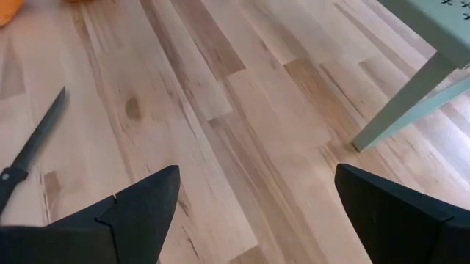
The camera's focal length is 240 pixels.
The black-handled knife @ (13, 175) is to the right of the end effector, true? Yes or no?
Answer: No
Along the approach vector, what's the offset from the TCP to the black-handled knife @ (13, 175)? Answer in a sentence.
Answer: The forward offset of the black-handled knife @ (13, 175) from the gripper's fingertips along the gripper's pointing direction is 12.0 centimeters.
